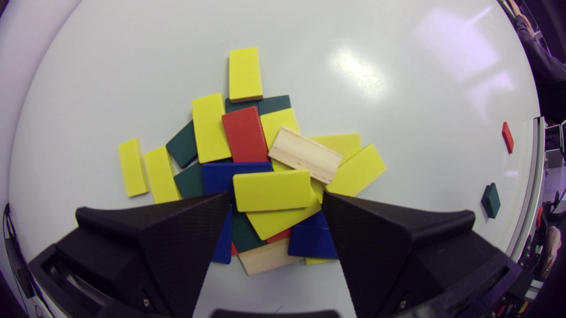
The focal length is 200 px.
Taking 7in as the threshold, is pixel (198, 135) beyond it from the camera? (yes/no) No.
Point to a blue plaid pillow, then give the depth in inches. I can't answer that: there isn't a blue plaid pillow in the photo.
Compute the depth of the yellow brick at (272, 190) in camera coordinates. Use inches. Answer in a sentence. I'd say 4.2in.
